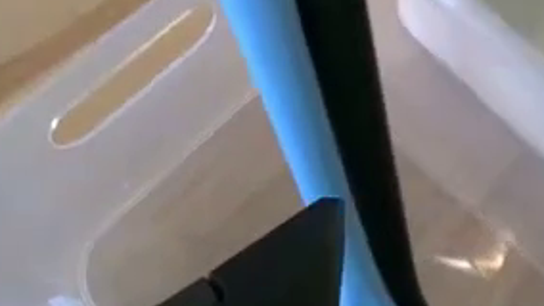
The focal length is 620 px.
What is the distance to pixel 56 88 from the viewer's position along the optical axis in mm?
253

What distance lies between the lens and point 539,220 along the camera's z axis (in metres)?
0.23

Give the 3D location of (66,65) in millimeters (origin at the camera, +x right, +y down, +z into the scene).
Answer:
(-76, -34, 257)

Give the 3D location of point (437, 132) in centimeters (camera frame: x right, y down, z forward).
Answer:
(6.7, -0.8, 24.6)

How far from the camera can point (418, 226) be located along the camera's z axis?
23.5 centimetres

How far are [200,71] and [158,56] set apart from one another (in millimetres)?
17

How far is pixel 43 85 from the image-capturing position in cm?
25.5

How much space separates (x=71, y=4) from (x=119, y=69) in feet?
0.12

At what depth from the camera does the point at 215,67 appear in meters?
0.26

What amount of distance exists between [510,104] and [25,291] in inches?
7.28

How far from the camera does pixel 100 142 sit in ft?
0.81

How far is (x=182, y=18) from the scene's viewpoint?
262mm

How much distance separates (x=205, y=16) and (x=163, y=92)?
0.04m

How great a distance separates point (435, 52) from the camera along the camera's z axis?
252 millimetres

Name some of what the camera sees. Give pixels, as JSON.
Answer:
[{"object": "clear tub", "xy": [77, 203]}]
